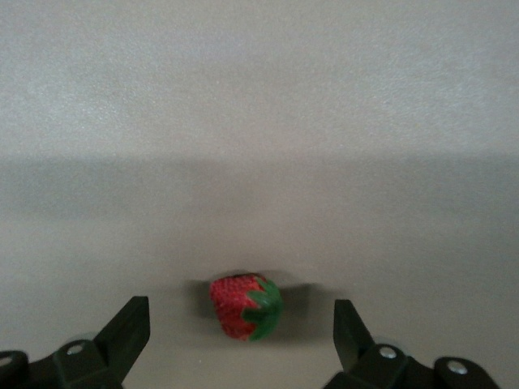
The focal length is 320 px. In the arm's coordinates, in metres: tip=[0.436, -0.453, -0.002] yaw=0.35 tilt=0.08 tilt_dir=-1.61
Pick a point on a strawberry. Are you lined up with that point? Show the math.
Strawberry: at (247, 301)
Where the gripper would land: (242, 316)
Offset right in the picture ≈ 0.004 m
Offset up in the picture ≈ 0.014 m
Picture right, in the arm's axes = (cos(yaw), sin(yaw)) = (cos(0.35), sin(0.35)) = (0.939, 0.343)
Picture up, in the arm's axes = (-sin(yaw), cos(yaw)) = (-0.343, 0.939)
Move = offset right · picture right + offset up · picture up = 0.004 · (0.939, 0.343) + 0.014 · (-0.343, 0.939) = (-0.001, 0.015) m
Target = tip + move = (0.436, -0.453) + (-0.001, 0.015) = (0.435, -0.438) m
Length of the move = √((-0.001)² + 0.015²) = 0.015 m
Lined up (within 0.02 m)? 0.015 < 0.02, so yes
